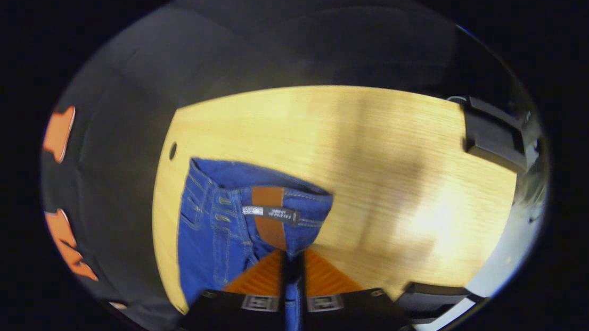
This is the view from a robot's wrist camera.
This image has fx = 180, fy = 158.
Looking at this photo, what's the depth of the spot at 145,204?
16.6 inches.
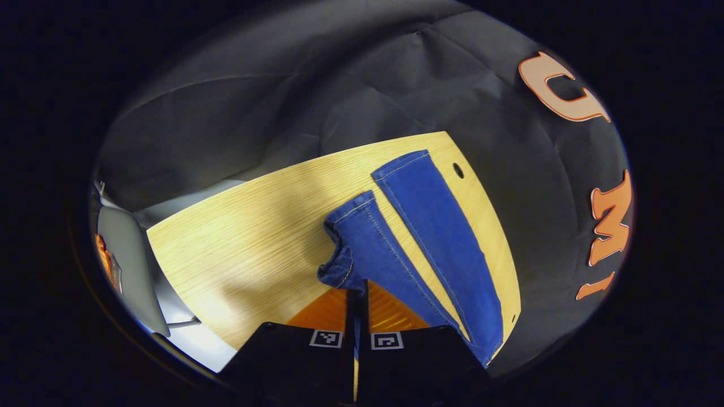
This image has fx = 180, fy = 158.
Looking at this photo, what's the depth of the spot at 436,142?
19.5 inches.
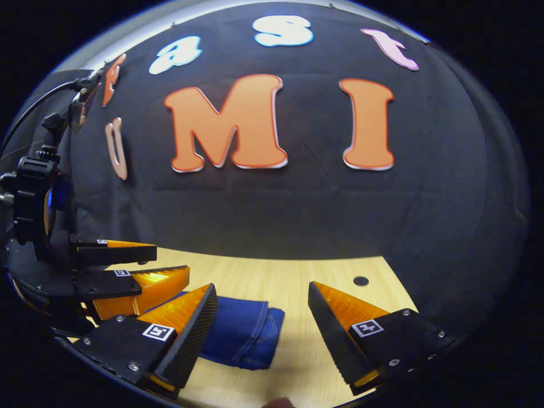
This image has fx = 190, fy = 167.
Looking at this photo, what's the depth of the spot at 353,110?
16.3 inches.
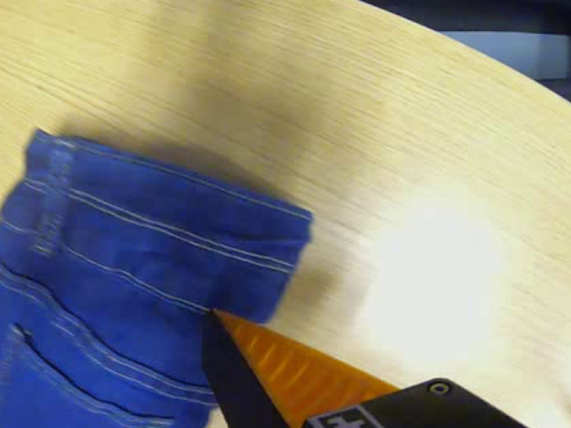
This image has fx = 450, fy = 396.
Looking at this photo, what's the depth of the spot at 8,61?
8.6 inches.
